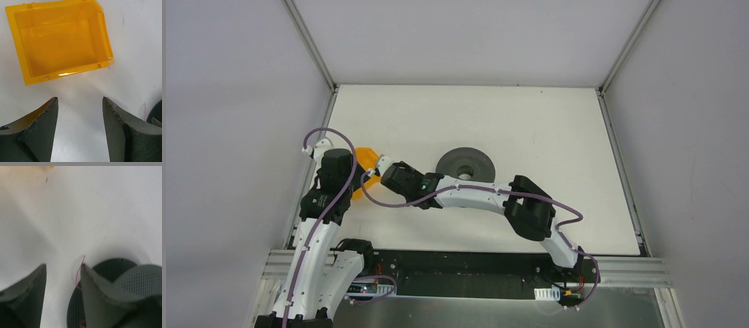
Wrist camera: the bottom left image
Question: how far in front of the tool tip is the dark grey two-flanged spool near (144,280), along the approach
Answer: 11mm

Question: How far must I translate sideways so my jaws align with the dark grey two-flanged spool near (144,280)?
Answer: 118mm right

